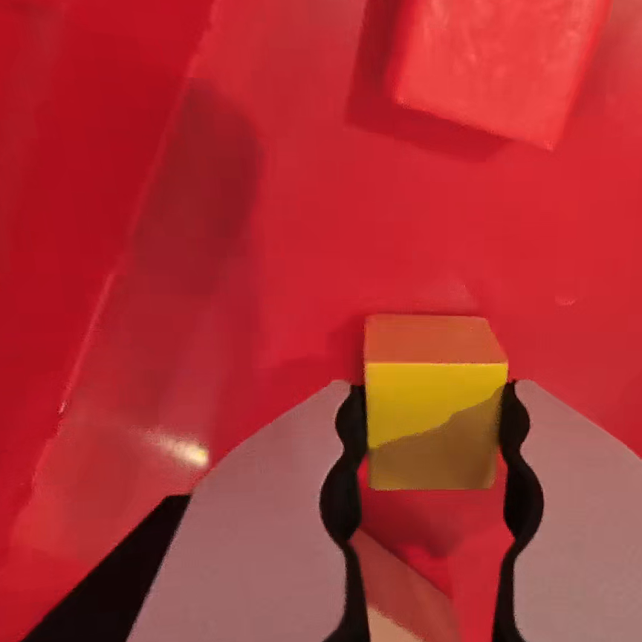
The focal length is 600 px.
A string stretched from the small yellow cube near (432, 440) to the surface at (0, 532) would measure 112 millimetres.
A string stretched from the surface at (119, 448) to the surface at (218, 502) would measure 76 millimetres.
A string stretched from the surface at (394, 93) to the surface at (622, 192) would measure 64 millimetres.
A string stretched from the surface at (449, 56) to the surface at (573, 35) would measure 19 millimetres.
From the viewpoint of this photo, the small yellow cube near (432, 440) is 123 millimetres away.
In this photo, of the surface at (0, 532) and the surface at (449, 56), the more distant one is the surface at (0, 532).
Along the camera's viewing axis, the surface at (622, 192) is 132 millimetres out.
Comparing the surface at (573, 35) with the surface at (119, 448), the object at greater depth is the surface at (119, 448).
